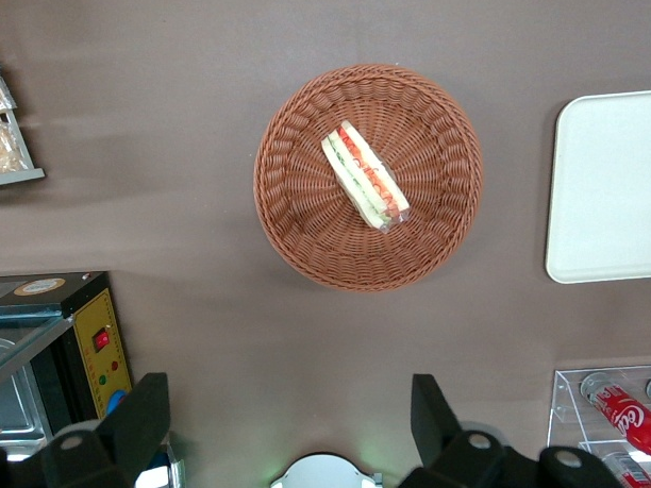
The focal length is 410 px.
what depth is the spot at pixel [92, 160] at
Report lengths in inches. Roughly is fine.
About 23 in
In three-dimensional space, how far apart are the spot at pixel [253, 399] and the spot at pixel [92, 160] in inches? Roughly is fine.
About 18 in
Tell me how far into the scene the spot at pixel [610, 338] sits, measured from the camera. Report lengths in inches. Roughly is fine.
About 26 in
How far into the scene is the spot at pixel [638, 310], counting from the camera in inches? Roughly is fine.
About 25 in
